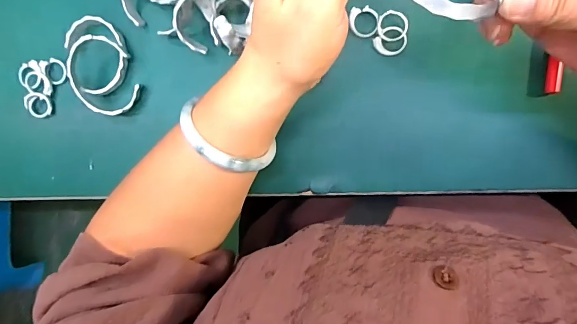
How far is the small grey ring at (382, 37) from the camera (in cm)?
28.9
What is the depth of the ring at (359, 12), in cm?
28.9
